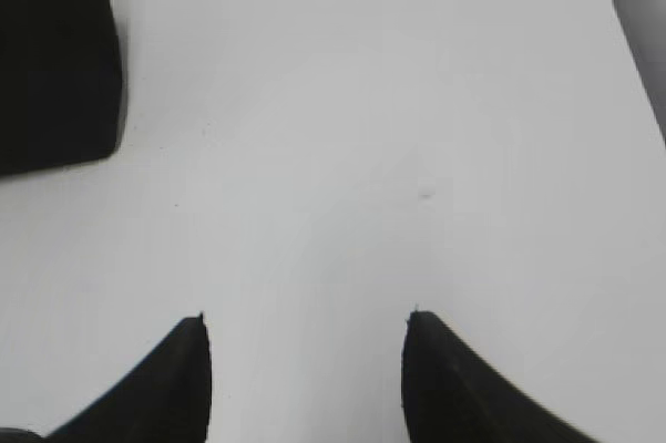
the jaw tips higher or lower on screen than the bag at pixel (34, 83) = Lower.
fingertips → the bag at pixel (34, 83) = 301 millimeters.
